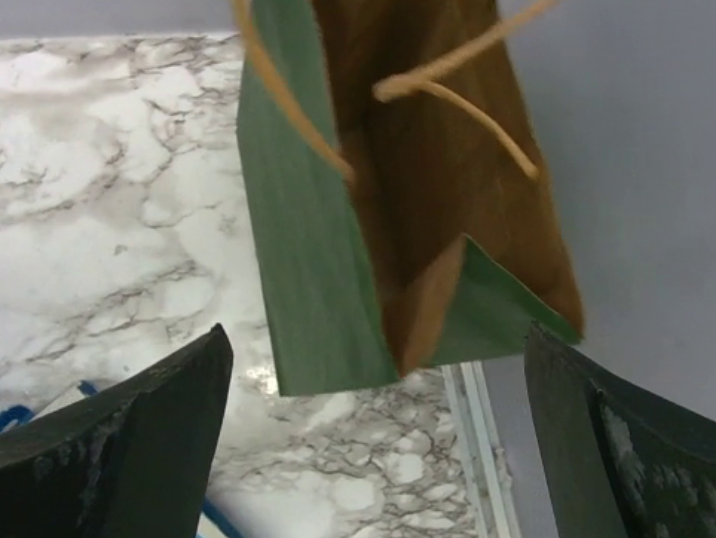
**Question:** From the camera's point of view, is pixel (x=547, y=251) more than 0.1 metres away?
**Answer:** yes

